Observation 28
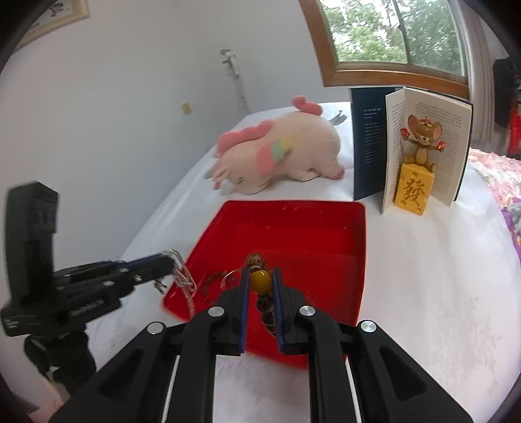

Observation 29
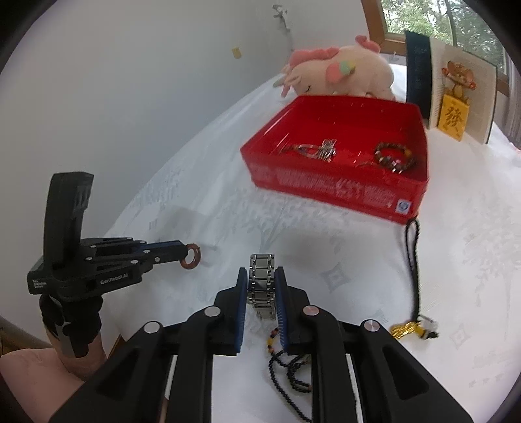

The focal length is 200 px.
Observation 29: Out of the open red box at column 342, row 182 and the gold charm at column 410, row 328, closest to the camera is the gold charm.
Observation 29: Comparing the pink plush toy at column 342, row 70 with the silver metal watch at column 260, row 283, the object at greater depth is the pink plush toy.
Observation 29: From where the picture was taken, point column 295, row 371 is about 14.5 centimetres away.
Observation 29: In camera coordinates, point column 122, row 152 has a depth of 83.1 centimetres.
